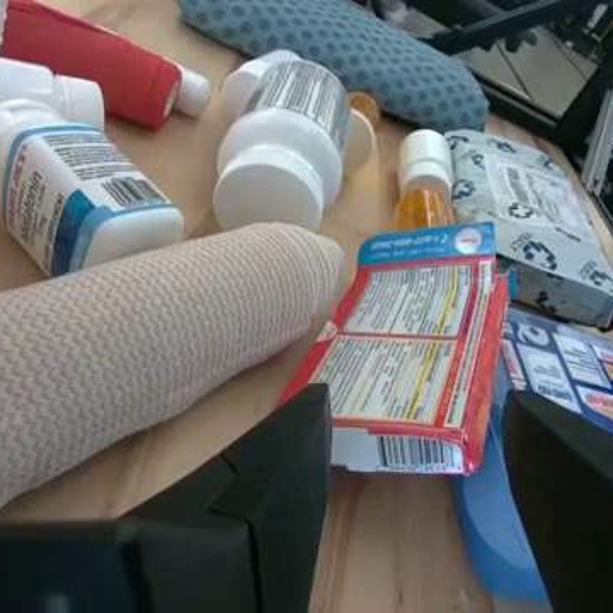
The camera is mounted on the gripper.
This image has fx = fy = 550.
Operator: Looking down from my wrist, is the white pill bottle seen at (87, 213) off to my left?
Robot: Yes
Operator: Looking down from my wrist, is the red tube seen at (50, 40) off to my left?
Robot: Yes
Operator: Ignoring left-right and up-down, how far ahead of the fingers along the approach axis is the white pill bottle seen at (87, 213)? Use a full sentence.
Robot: To be level with the white pill bottle seen at (87, 213), the gripper must still advance 9.0 cm.
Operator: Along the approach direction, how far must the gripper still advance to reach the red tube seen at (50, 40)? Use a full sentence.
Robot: The remaining forward travel before the fingers are even with the red tube seen at (50, 40) is 22.3 cm.
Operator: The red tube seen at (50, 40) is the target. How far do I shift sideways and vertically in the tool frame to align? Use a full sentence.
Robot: To line the gripper up with the red tube seen at (50, 40) in its own frame, it should move 17.9 cm left and 9.2 cm up.
